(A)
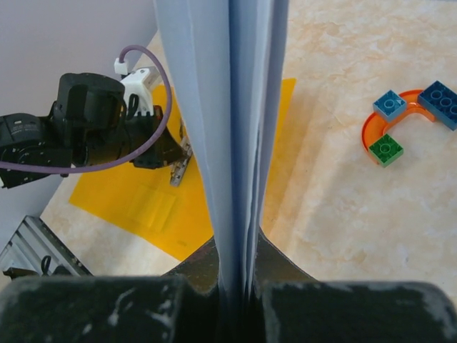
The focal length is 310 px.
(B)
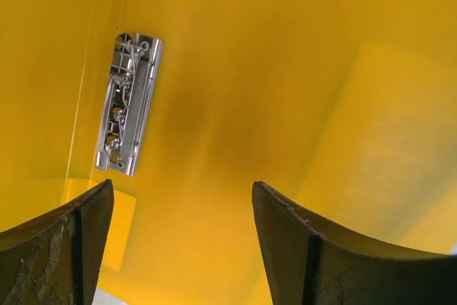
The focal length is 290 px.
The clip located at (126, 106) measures three centimetres across.
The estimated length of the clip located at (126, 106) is ten centimetres.
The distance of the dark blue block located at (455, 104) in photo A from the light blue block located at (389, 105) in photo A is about eight centimetres.
